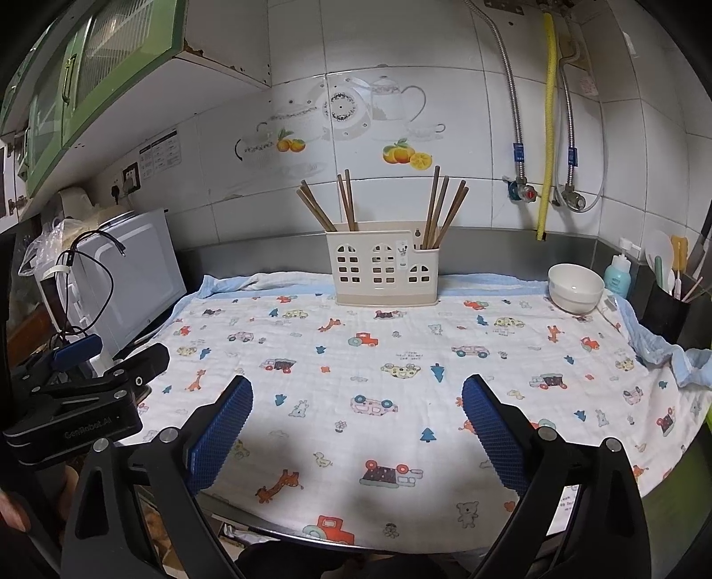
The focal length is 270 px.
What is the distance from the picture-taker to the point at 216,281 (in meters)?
0.652

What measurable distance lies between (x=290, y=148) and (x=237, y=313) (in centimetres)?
37.1

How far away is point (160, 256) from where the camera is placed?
535 millimetres

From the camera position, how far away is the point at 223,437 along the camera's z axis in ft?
0.264

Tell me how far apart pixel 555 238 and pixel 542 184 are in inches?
5.07

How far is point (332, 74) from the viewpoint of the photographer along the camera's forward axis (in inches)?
16.63

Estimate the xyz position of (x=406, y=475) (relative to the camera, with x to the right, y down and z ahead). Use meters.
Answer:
(0.049, 0.164, 0.222)

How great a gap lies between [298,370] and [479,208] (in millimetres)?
484

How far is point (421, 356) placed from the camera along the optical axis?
14.61 inches

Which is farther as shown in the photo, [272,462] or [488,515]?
[272,462]

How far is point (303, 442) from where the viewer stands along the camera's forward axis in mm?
266

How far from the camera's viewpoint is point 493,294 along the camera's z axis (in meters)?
0.504

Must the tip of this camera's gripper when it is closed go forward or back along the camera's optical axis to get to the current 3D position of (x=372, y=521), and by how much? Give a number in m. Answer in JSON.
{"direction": "forward", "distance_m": 0.053}

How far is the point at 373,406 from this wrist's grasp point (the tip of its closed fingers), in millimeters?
196

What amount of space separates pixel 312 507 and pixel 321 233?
51.9cm

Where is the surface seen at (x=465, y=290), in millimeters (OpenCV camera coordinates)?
(225, -26, 532)

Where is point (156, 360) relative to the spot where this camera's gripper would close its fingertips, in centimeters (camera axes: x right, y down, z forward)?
(-12.6, 0.0, 0.7)

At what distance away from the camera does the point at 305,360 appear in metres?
0.390

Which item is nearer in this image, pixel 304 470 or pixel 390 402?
pixel 304 470

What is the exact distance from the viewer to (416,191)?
53.1 centimetres

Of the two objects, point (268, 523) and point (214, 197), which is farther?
point (214, 197)

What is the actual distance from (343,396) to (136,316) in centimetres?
50.3

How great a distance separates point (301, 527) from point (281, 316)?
383 mm

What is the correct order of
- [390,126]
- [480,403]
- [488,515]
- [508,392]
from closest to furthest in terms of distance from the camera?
[480,403] < [488,515] < [508,392] < [390,126]

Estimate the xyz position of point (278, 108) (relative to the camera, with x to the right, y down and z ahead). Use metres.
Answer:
(-0.167, -0.423, 0.469)

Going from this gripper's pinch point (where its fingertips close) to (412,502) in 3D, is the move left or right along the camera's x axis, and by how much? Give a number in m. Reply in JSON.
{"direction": "right", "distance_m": 0.050}

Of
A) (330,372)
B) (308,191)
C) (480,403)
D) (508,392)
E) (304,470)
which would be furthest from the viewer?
(308,191)
